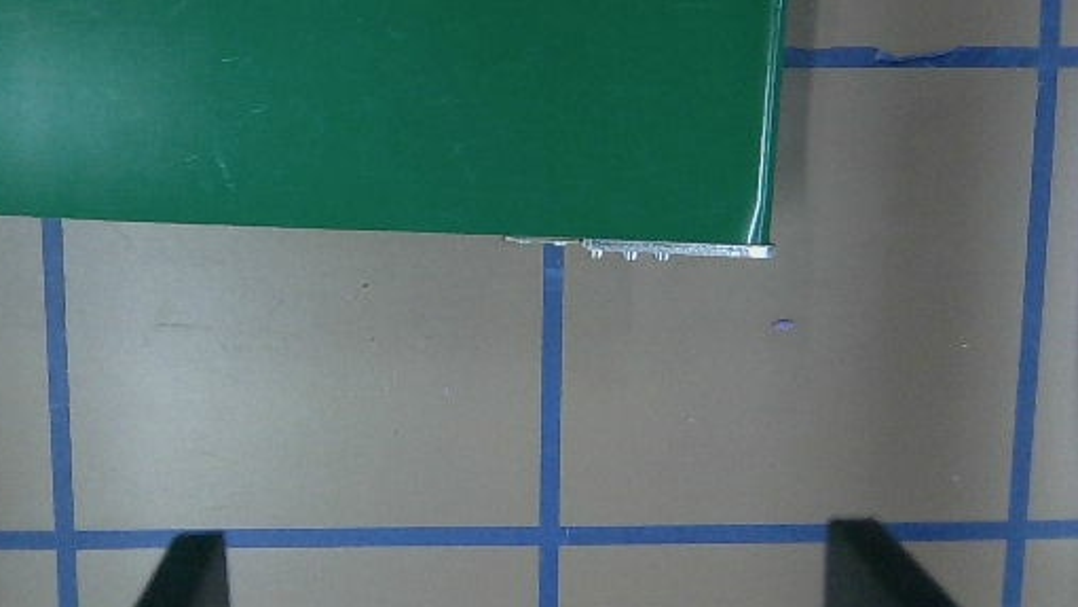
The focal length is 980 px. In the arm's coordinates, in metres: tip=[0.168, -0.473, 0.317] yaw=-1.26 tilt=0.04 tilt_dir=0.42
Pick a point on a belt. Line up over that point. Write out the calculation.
Belt: pixel (275, 37)
Where the gripper would land: (476, 264)
Error right in the picture ~ -0.083 m
Error up in the picture ~ 0.107 m
Picture right, in the arm's axes = (cos(yaw), sin(yaw)) = (cos(-1.26), sin(-1.26)) = (0.306, -0.952)
Picture up, in the arm's axes = (-sin(yaw), cos(yaw)) = (0.952, 0.306)
Move = error right * picture right + error up * picture up = -0.083 * (0.306, -0.952) + 0.107 * (0.952, 0.306) = (0.076, 0.112) m
New position = tip + move = (0.168, -0.473) + (0.076, 0.112) = (0.244, -0.361) m
Length of the move = sqrt(0.076**2 + 0.112**2) = 0.135 m
Lined up before the move (within 0.02 m)? 0.135 >= 0.02, so no
